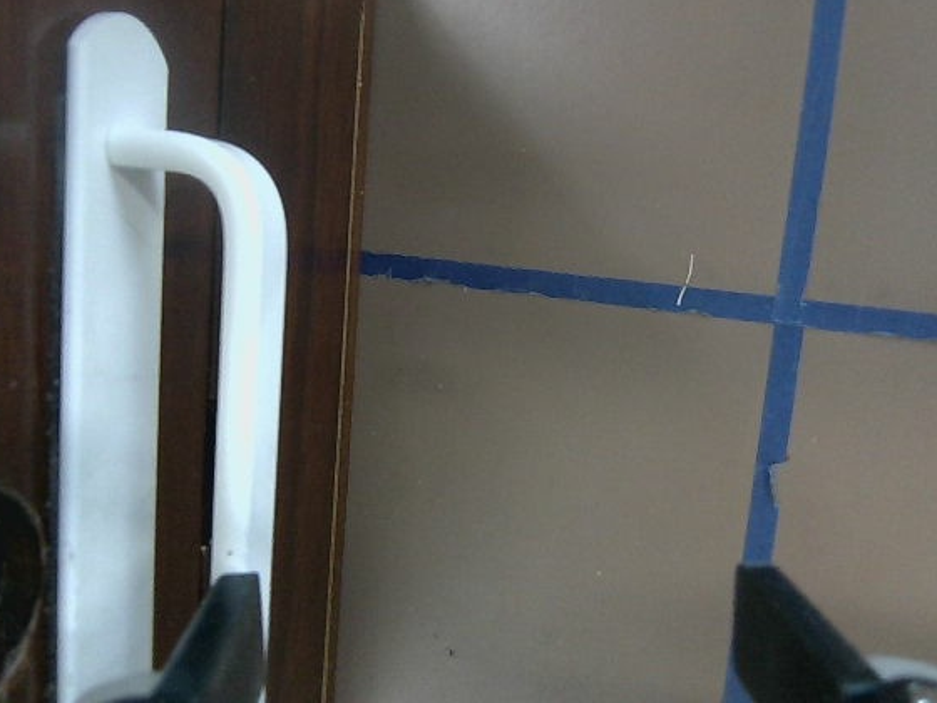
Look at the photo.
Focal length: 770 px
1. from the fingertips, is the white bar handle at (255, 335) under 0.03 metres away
No.
